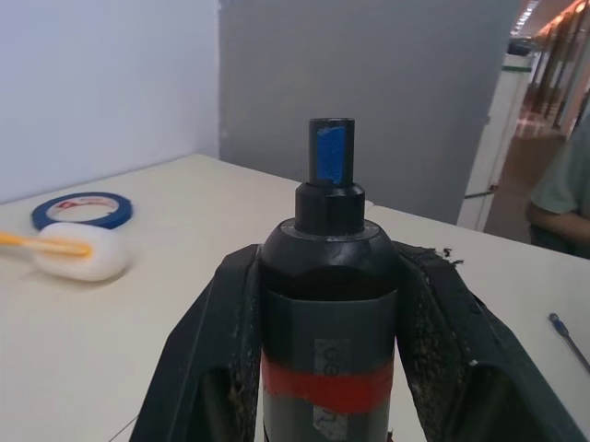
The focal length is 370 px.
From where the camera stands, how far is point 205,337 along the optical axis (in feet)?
0.210

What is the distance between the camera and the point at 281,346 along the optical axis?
0.085 m

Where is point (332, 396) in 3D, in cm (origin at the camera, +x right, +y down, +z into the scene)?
(0.9, 4.0, 8.3)

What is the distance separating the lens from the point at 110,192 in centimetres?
55.3

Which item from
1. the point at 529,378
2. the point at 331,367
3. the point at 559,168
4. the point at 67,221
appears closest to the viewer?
the point at 529,378

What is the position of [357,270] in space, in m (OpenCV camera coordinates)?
(0.013, 0.010, 0.077)

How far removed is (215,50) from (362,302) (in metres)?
0.778

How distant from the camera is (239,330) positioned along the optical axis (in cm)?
6.5

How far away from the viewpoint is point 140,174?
0.646 meters

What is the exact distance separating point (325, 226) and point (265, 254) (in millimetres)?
16

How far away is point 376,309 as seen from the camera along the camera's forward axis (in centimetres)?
8.0

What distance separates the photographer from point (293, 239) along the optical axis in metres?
0.082

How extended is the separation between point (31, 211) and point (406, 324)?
0.549m

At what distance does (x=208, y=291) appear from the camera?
7.6cm

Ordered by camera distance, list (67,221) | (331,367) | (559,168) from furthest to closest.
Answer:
(559,168), (67,221), (331,367)

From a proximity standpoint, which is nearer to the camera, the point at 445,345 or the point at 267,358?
the point at 445,345

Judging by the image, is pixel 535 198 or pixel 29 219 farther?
pixel 535 198

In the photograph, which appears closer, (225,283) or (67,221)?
(225,283)

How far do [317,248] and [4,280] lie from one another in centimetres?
37.1

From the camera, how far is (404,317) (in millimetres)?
84

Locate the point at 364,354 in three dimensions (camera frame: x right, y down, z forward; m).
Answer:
(0.016, 0.030, 0.081)

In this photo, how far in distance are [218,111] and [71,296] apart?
0.567 meters

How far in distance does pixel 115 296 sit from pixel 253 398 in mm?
290
